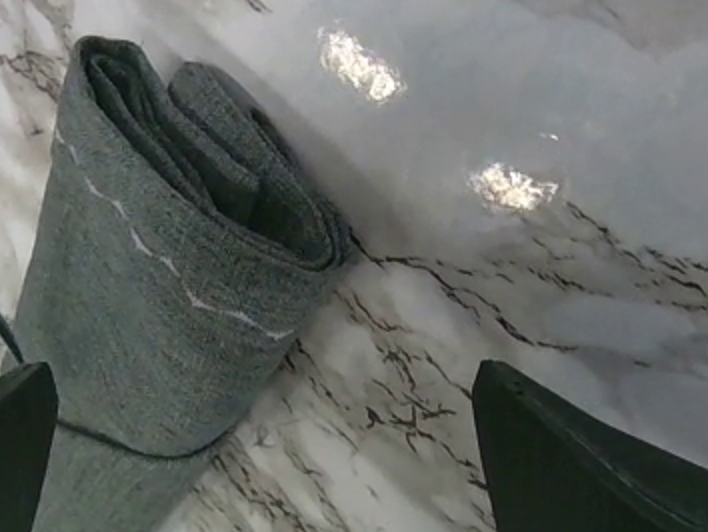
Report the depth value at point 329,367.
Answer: 0.206 metres.
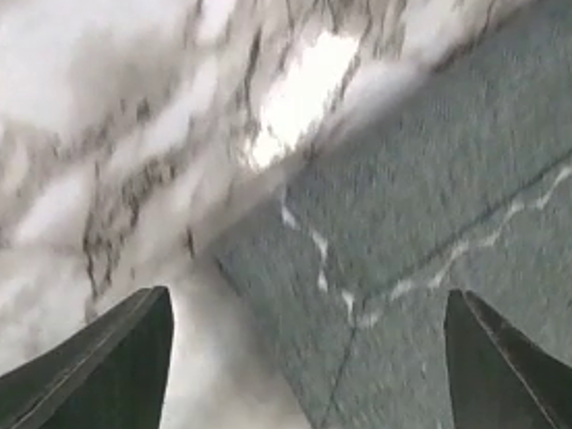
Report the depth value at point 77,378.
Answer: 0.101 metres.
